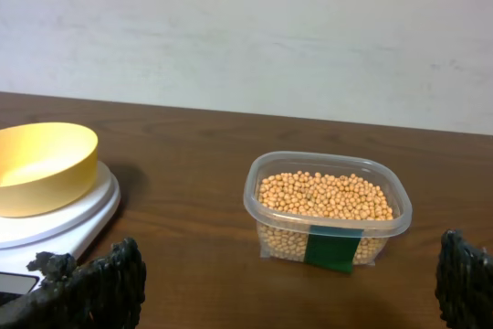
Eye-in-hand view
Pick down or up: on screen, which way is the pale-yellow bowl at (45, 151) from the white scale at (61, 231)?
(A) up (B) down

(A)

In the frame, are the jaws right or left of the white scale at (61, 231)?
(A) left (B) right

(B)

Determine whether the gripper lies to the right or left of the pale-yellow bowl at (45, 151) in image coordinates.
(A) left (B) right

(B)

